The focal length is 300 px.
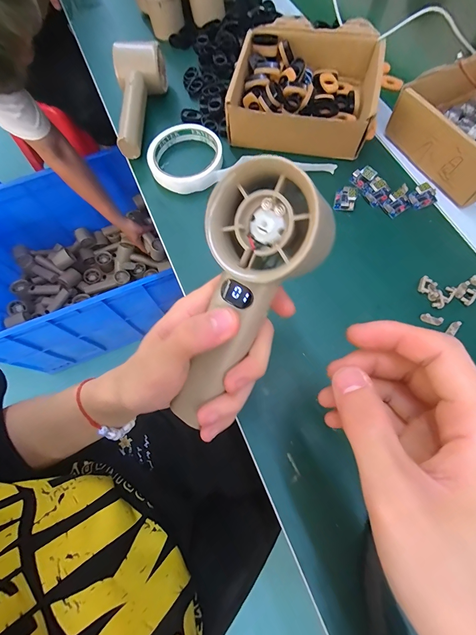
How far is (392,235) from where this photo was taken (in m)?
0.336

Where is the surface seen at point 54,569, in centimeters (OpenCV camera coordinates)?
(-14.4, 19.8, 23.6)

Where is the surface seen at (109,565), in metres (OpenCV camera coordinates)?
(-0.114, 0.220, 0.268)

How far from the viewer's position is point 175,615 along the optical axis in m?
0.247

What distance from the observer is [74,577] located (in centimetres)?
24.4

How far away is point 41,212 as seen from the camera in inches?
37.60

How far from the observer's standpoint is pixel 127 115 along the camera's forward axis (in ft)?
1.220

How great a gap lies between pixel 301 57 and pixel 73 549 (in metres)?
0.599

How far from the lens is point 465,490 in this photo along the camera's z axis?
11.3 cm

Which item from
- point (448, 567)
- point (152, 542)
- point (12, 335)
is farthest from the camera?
point (12, 335)

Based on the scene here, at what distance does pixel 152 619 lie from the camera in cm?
23.8

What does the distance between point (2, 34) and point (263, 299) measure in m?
0.530

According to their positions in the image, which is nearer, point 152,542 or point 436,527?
point 436,527

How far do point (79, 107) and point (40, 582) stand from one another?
99.9 cm

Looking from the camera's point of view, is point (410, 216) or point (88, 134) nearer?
point (410, 216)

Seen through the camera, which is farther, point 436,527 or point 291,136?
point 291,136

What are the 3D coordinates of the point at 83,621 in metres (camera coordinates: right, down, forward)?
(-0.114, 0.225, 0.223)

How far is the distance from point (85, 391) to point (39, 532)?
119 millimetres

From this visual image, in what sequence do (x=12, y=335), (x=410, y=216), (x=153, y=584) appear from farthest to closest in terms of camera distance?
(x=12, y=335), (x=410, y=216), (x=153, y=584)

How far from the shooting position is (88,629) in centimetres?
21.9

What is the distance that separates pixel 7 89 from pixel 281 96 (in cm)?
41.5

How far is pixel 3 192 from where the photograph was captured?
85.8 cm

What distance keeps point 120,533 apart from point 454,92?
0.623 meters
